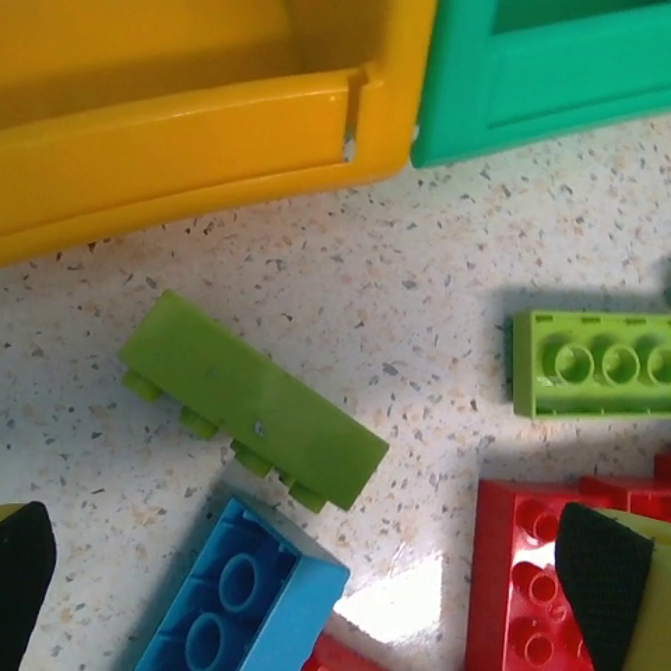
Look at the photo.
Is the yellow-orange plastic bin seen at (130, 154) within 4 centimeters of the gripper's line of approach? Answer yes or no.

No.

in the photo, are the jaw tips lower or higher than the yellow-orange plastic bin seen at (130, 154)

In the photo, the jaw tips appear lower than the yellow-orange plastic bin seen at (130, 154).

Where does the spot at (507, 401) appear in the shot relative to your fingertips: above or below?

The spot at (507, 401) appears above the fingertips in the shot.

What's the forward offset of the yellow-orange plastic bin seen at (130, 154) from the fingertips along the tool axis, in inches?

1.9 inches along the approach axis.

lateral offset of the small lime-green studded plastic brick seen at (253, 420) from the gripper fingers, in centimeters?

1.2 centimeters left to line up with the small lime-green studded plastic brick seen at (253, 420).

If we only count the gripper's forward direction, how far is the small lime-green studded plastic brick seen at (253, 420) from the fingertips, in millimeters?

Still 33 millimeters.

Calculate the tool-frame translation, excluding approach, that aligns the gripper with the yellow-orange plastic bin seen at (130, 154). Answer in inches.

The in-plane displacement from the gripper axis to the yellow-orange plastic bin seen at (130, 154) amounts to 1.4 inches left and 2.2 inches up.

